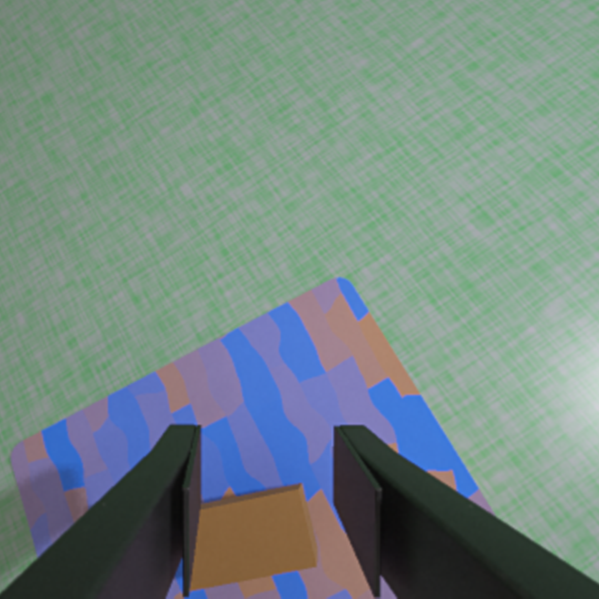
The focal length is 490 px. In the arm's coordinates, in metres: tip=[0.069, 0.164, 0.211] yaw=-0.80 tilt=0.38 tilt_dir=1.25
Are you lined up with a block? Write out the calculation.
Block: pixel (254, 538)
Going straight down, the gripper lands at: (293, 452)
Gap right in the image ≈ -0.015 m
Gap up in the image ≈ -0.034 m
Image right, in the arm's axes = (cos(yaw), sin(yaw)) = (cos(-0.80), sin(-0.80)) = (0.697, -0.717)
Image up, in the arm's axes = (-sin(yaw), cos(yaw)) = (0.717, 0.697)
Move = gap right · image right + gap up · image up = -0.015 · (0.697, -0.717) + (-0.034) · (0.717, 0.697) = (-0.035, -0.013) m
New position = tip + move = (0.069, 0.164) + (-0.035, -0.013) = (0.034, 0.151) m
Length of the move = √((-0.035)² + (-0.013)²) = 0.037 m
Lined up (within 0.02 m)? 0.037 ≥ 0.02, so no
